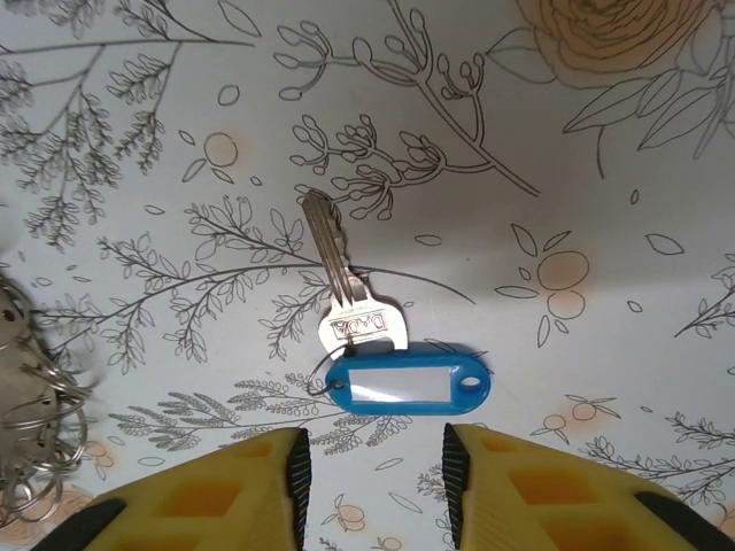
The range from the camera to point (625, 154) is 10.2 cm.
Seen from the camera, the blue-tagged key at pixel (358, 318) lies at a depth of 12.9 cm.
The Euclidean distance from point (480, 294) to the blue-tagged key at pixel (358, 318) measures 3.5 cm.
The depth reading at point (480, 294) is 12.2 cm.
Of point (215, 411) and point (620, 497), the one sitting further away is point (215, 411).
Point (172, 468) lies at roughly 7.2 cm from the camera.
